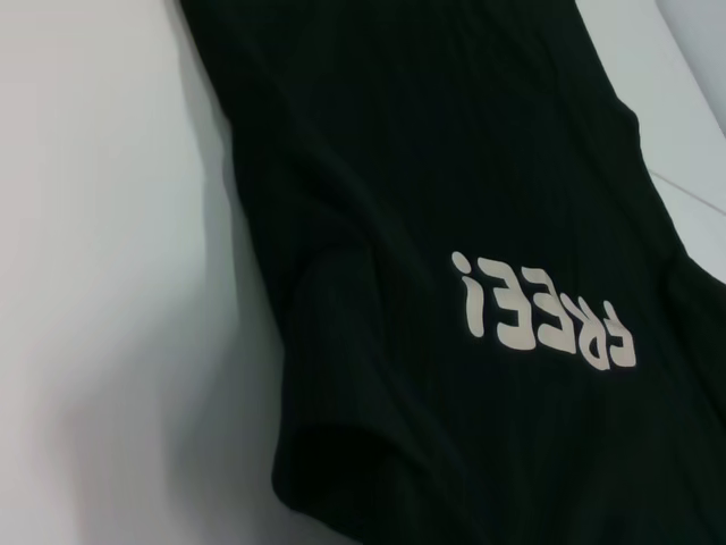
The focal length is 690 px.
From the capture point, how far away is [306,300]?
0.26 metres

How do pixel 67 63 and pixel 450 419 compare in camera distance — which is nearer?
pixel 67 63

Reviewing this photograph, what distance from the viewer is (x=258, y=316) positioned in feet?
0.84

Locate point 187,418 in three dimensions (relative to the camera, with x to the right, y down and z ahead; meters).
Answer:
(-0.052, 0.044, 0.218)

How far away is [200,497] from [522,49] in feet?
1.54

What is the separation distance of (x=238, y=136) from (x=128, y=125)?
4.9 cm

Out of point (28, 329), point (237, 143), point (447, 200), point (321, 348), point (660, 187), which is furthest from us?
point (660, 187)

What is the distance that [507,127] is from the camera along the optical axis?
1.575ft

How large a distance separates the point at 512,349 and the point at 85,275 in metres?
0.22

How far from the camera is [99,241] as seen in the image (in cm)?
22.5

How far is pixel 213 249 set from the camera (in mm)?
256

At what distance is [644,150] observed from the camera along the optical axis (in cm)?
68.4

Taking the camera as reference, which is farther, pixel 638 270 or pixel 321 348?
pixel 638 270

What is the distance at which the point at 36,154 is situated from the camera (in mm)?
225

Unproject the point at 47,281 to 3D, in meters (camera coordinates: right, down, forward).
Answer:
(-0.091, 0.001, 0.207)

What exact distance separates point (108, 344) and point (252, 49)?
163 millimetres

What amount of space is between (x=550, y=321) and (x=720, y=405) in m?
0.20

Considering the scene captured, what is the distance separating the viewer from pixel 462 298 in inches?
13.52

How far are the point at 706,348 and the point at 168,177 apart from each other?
1.420 feet

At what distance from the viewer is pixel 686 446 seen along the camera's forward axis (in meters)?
0.44

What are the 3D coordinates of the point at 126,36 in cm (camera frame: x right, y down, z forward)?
(-9.0, -9.5, 27.6)

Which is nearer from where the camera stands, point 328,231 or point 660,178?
point 328,231

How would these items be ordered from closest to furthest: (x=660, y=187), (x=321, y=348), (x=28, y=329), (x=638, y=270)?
(x=28, y=329) → (x=321, y=348) → (x=638, y=270) → (x=660, y=187)
